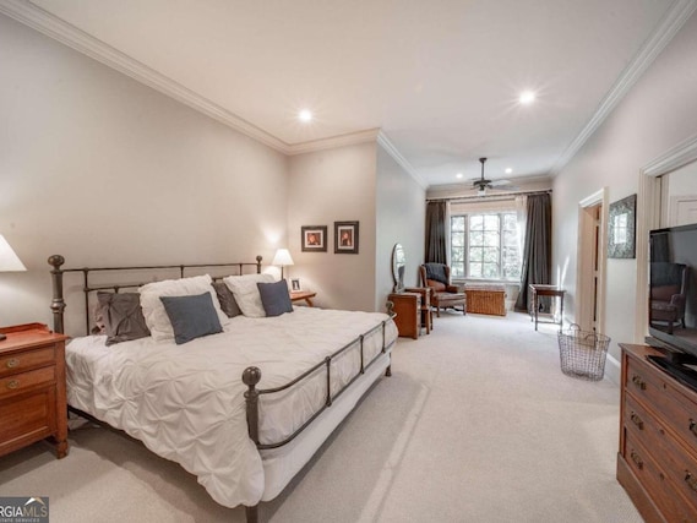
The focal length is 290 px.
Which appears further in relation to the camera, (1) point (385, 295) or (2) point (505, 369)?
(1) point (385, 295)

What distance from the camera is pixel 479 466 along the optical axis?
6.14 ft

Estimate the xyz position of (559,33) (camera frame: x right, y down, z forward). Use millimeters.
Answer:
(1690, -1822, 2216)

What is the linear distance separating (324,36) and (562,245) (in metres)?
5.43

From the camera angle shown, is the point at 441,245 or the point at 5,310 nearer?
the point at 5,310

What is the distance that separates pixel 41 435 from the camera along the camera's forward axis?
6.45 feet

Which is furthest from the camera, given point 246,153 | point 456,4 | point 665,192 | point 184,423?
point 246,153

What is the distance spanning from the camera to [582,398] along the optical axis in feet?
8.79

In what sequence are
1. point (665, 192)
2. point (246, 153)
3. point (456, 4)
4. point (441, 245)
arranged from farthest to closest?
point (441, 245) → point (246, 153) → point (665, 192) → point (456, 4)

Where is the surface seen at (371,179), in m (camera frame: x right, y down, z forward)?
(0.35, -1.21, 4.22)

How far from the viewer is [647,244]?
8.16 ft

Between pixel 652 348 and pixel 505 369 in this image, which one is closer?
pixel 652 348

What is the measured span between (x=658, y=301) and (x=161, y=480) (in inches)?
127

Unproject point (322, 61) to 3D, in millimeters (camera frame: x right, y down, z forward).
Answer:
(-229, -1845, 2674)

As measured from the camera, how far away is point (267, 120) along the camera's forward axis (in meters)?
3.85

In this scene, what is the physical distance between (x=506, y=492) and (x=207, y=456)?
1.69 meters

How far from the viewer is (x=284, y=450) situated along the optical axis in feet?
4.99

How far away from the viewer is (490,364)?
356cm

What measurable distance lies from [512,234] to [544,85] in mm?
4487

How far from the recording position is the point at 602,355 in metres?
3.07

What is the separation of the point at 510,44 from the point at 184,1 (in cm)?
254

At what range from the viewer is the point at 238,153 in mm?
3923

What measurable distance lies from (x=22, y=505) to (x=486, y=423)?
9.90ft
